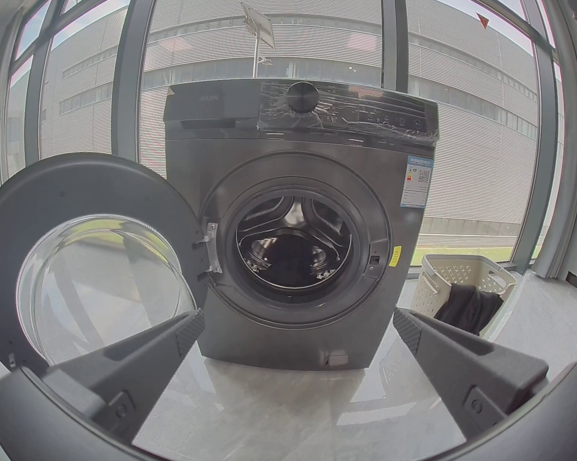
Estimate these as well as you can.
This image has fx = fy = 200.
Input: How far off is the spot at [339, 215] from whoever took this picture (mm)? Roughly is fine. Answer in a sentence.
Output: The spot at [339, 215] has a depth from the camera of 419 millimetres.
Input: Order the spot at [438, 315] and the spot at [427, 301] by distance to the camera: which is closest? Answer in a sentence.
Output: Weighing the spot at [438, 315] against the spot at [427, 301] for camera distance, the nearer is the spot at [438, 315].
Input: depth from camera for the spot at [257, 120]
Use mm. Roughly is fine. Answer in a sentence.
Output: The camera is separated from the spot at [257, 120] by 344 millimetres.
